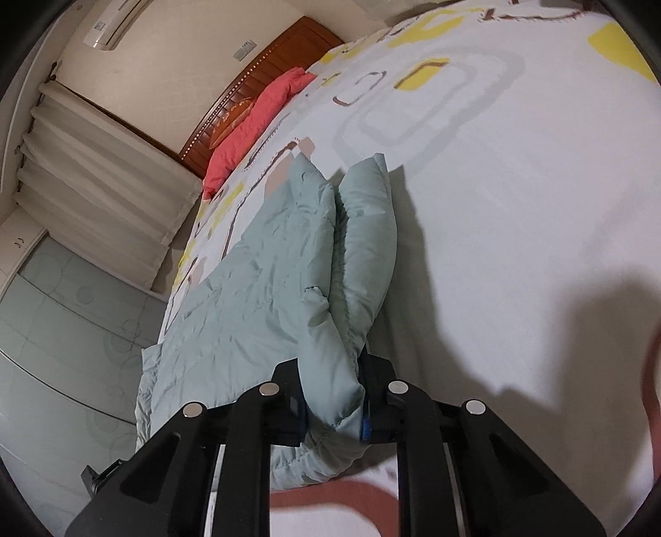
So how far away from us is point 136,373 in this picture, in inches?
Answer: 60.3 in
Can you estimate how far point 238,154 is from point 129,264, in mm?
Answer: 1691 mm
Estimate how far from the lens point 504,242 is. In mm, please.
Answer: 108 mm
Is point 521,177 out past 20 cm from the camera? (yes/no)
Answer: no
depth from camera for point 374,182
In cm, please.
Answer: 17.4 cm
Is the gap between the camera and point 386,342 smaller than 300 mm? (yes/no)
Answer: yes
